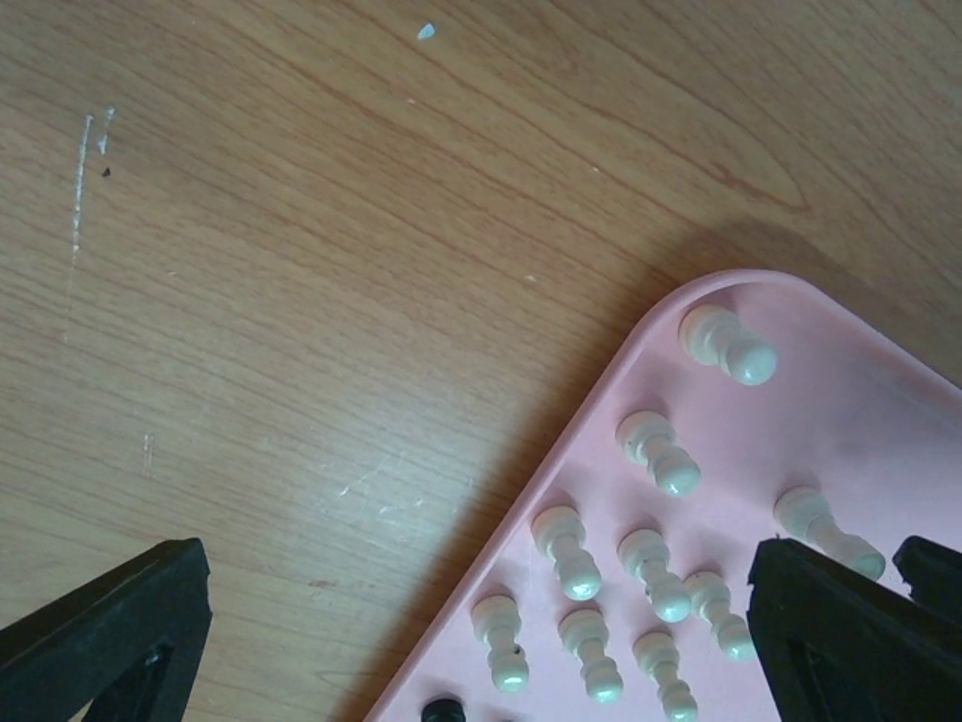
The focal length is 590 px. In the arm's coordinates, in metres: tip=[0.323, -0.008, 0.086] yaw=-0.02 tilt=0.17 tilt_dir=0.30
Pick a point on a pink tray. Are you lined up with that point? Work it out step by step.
Pink tray: pixel (853, 420)
Spot straight below the gripper: (435, 390)
Error right in the image ≈ 0.132 m
Error up in the image ≈ -0.017 m
Image right, in the arm's axes = (cos(yaw), sin(yaw)) = (cos(-0.02), sin(-0.02)) = (1.000, -0.020)
Image up, in the arm's axes = (-sin(yaw), cos(yaw)) = (0.020, 1.000)
Move = error right · image right + error up · image up = 0.132 · (1.000, -0.020) + (-0.017) · (0.020, 1.000) = (0.132, -0.020) m
Goal = tip + move = (0.323, -0.008) + (0.132, -0.020) = (0.455, -0.028) m
Distance to move = √(0.132² + (-0.020)²) = 0.134 m
Lined up (within 0.02 m)? 0.134 ≥ 0.02, so no
